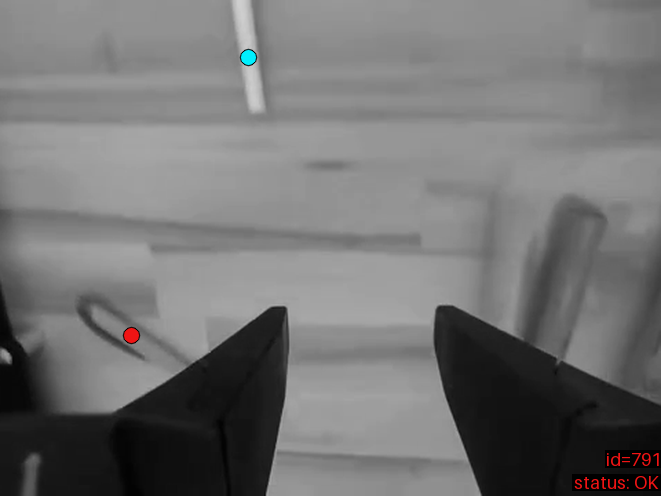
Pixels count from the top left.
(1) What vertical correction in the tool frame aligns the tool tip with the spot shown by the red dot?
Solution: Down by 8.2 cm.
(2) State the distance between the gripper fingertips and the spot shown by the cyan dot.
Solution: Approximately 15.6 cm.
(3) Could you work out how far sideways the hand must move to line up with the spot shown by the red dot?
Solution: Left by 12.6 cm.
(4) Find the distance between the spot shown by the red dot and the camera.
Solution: Approximately 26.6 cm.
